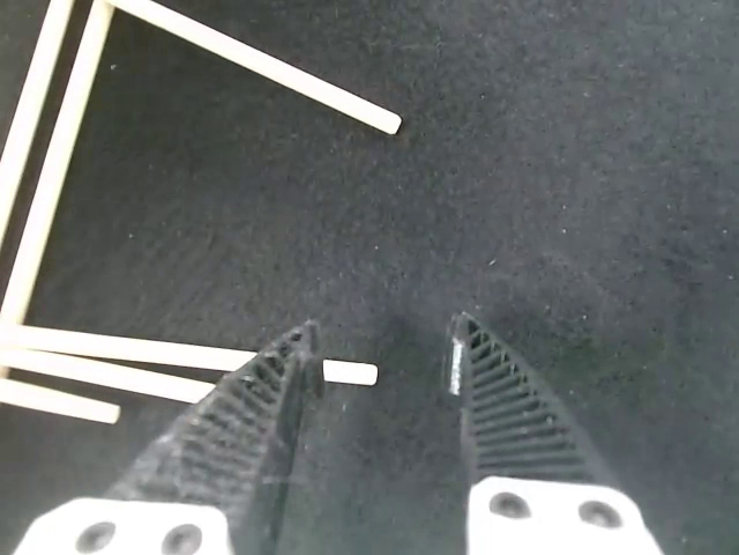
Prompt: Please give distance of the spot at pixel 187,41 from the spot at pixel 553,524. Measure in centimeters. A rough figure will do.
Response: 16 cm

Prompt: i need the depth for the spot at pixel 44,537
Measure in centimeters. A rough figure will do.
Response: 7 cm

Prompt: Please report the distance between the lens and the spot at pixel 127,430. Measure in centimeters. A rough figure will do.
Response: 15 cm

